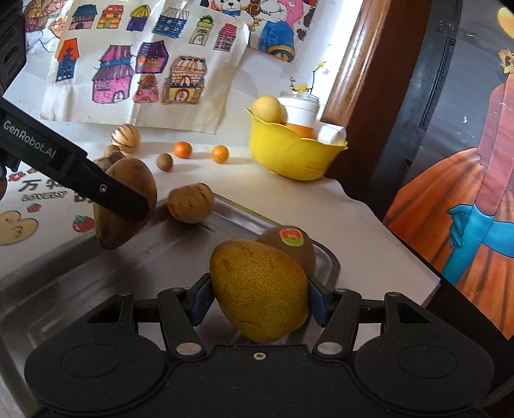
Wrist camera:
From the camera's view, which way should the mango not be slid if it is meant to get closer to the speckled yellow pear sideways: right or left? Left
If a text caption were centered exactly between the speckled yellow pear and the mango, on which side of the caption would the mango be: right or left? Left
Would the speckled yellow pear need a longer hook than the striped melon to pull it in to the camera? No
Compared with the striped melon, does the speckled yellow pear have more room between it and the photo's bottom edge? No
